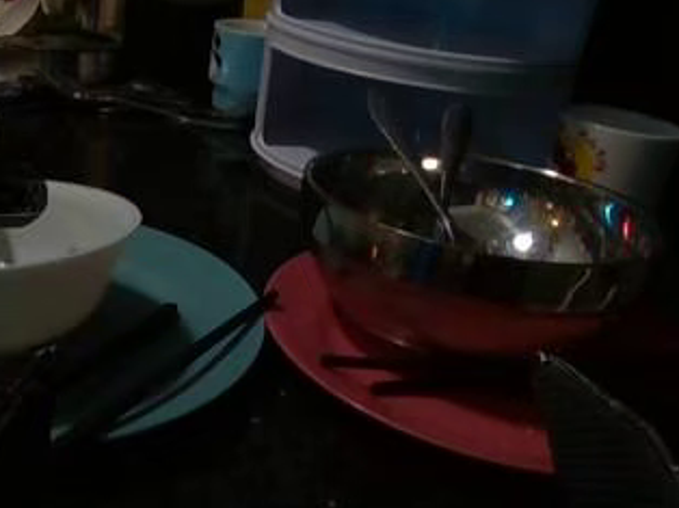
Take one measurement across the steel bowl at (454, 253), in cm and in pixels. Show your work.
Actual size ≈ 13.9 cm
Opposite edges: (313, 245), (647, 266)
Apparent size = √((647 − 313)² + (266 − 245)²) = 335 px
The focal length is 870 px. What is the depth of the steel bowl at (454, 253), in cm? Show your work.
Distance = focal length × actual size / apparent size = 870 × 13.9 / 335 = 36.1 cm
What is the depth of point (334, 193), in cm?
43.7
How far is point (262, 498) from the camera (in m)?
0.308
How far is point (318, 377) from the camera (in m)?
0.358
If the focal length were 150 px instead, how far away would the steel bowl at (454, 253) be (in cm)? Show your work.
Distance = focal length × actual size / apparent size = 150 × 13.9 / 335 = 6.2 cm
